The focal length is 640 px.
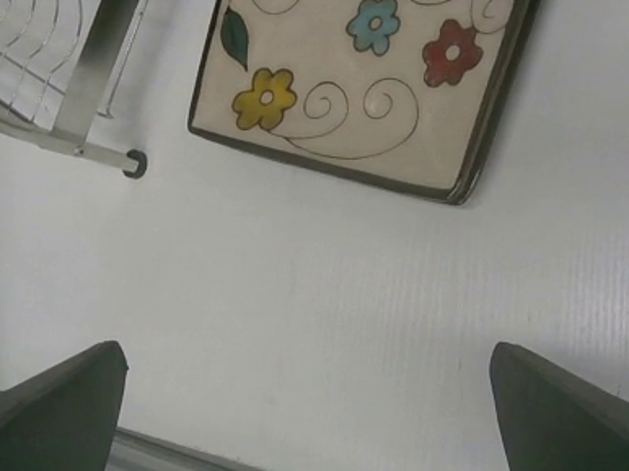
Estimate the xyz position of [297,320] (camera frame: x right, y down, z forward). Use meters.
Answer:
(-0.011, 0.056, 0.419)

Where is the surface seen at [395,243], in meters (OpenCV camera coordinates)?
(0.049, 0.005, 0.386)

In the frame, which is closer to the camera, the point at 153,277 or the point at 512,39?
the point at 512,39

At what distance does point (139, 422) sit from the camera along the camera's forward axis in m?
0.491

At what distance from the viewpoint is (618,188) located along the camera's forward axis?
12.61 inches

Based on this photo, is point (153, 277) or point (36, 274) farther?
point (36, 274)

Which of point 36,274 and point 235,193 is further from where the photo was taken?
point 36,274

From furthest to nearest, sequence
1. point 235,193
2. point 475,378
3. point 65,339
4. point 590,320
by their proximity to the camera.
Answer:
point 65,339, point 235,193, point 475,378, point 590,320

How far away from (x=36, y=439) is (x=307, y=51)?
34.9 centimetres

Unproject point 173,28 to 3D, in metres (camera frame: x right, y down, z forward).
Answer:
(-0.112, -0.163, 0.513)

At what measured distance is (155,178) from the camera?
50.9 cm

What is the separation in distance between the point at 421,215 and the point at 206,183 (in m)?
0.177

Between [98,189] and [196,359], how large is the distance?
183 mm

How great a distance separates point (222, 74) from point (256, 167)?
67 mm

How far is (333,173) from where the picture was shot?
1.248 feet

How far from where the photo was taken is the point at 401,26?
378 millimetres

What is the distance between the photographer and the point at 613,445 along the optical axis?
0.088 metres

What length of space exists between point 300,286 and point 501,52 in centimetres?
18.7

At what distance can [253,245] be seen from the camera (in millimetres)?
446

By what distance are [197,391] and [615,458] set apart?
403 millimetres

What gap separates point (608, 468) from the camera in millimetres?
89

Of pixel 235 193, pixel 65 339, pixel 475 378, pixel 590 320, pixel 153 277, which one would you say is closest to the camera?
pixel 590 320

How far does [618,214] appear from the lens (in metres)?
0.319
